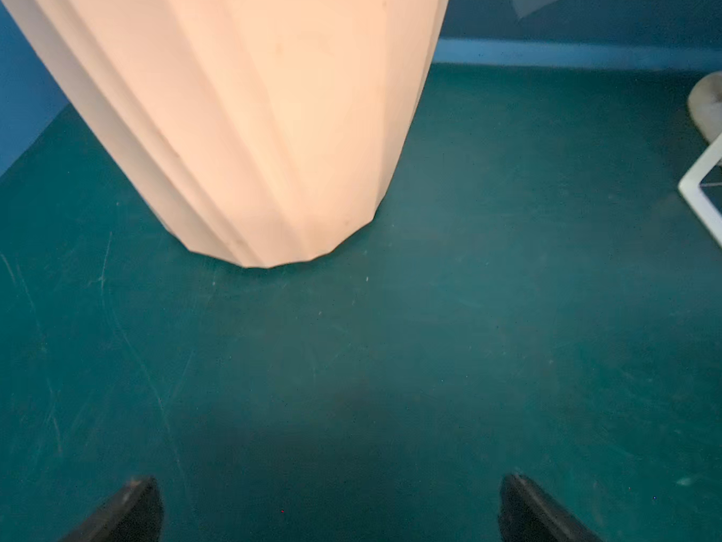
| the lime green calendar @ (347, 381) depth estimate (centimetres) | not visible |
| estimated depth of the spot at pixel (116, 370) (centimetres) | 14.8 |
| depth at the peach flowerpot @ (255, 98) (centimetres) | 9.8 |
